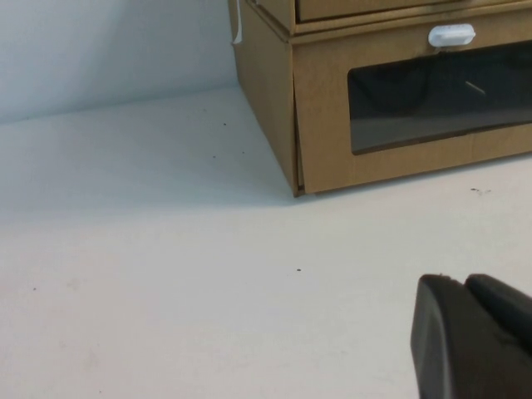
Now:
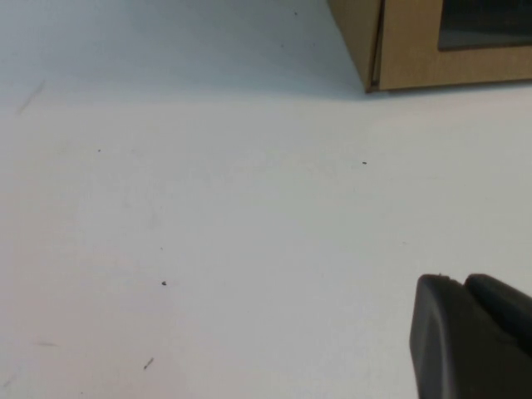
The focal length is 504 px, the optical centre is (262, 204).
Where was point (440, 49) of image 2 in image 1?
[354, 153]
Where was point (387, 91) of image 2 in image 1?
[314, 193]
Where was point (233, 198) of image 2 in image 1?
[172, 323]
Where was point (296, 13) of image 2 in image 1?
[225, 124]
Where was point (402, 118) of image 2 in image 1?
[330, 219]
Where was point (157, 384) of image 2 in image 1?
out of view
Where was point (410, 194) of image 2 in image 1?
[343, 297]
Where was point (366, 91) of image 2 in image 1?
[295, 195]
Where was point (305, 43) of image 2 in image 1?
[235, 153]
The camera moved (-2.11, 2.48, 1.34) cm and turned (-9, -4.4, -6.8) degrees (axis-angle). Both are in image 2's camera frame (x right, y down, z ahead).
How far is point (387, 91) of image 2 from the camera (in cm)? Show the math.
Same point in image 1: (314, 193)
Lens distortion: small
Corrected for the turn = (314, 193) rotated by (9, 4.4, 6.8) degrees = (360, 121)
Parallax in y = 121 − 91 = 30 px
Pixels from centre = 121 − 204 = -83 px
Depth = (focal length × move down − pixels from centre × move ahead) ÷ parallax = (504 × 2.48 − (-83) × 1.34) ÷ 30 = (1249.92 − (-111.22)) ÷ 30 = 1361.14 ÷ 30 = 45.4 cm
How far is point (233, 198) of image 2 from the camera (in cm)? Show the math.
Same point in image 1: (172, 323)
Lens distortion: small
Corrected for the turn = (172, 323) rotated by (9, 4.4, 6.8) degrees = (205, 232)
Parallax in y = 232 − 198 = 34 px
Pixels from centre = 232 − 204 = 28 px
Depth = (focal length × move down − pixels from centre × move ahead) ÷ parallax = (504 × 2.48 − 28 × 1.34) ÷ 34 = (1249.92 − 37.52) ÷ 34 = 1212.4 ÷ 34 = 35.7 cm
